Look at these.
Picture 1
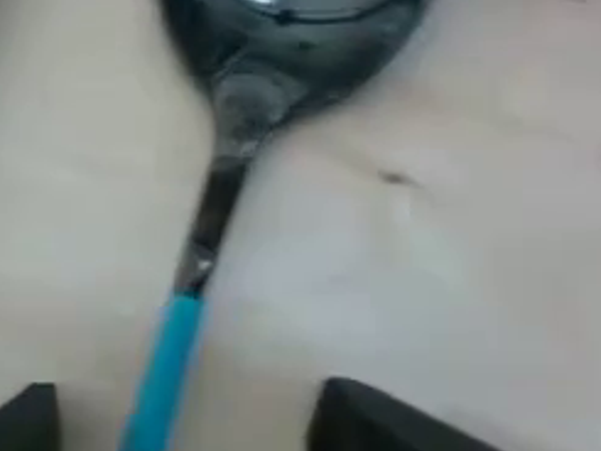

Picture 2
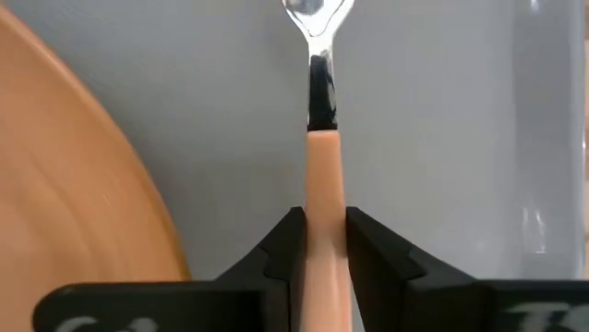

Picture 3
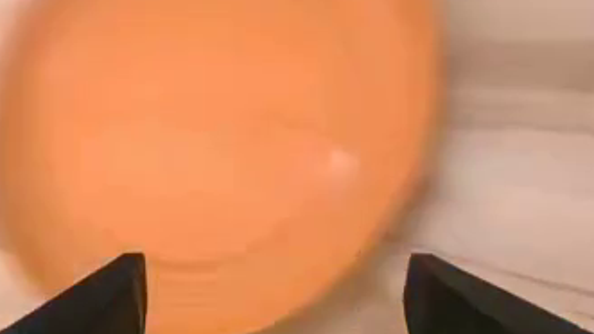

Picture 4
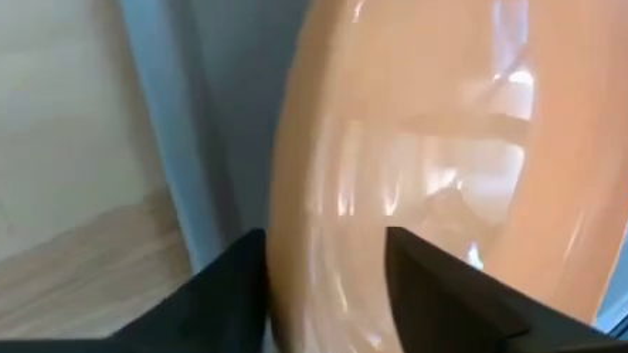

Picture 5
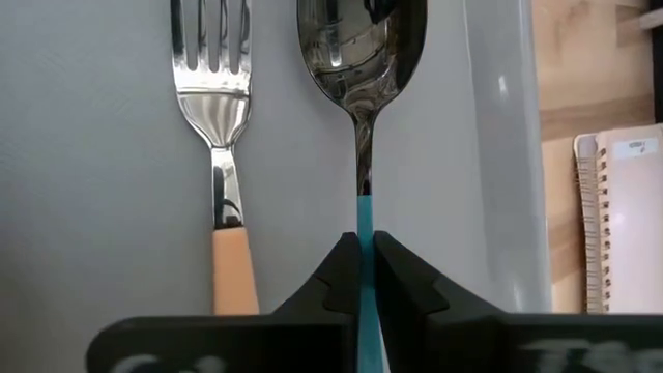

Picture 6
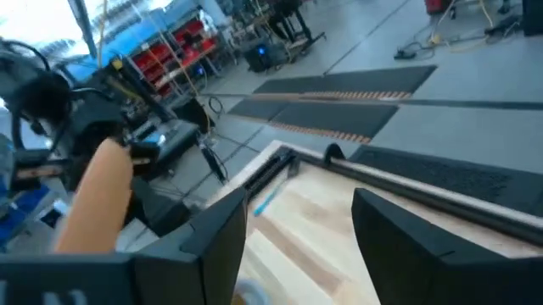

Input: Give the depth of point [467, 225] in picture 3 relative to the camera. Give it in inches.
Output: 9.8
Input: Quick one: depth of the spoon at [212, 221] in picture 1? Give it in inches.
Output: 3.9
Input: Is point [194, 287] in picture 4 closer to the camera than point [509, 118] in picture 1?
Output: yes
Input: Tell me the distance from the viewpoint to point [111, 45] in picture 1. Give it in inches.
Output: 4.1
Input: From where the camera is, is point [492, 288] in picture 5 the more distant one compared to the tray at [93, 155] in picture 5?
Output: yes
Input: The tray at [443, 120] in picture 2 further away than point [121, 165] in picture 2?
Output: yes
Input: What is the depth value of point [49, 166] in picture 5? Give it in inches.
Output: 3.5
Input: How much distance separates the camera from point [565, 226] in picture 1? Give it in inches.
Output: 4.1
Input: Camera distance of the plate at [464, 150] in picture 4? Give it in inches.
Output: 6.1
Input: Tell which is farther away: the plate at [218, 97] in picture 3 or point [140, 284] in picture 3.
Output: plate at [218, 97] in picture 3
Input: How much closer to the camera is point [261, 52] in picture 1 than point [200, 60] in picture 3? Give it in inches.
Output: 8.3
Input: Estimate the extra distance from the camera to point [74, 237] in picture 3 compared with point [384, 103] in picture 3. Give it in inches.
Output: 1.6
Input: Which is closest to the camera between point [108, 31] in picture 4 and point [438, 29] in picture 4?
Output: point [108, 31] in picture 4
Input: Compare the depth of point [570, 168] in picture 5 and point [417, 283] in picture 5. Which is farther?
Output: point [570, 168] in picture 5
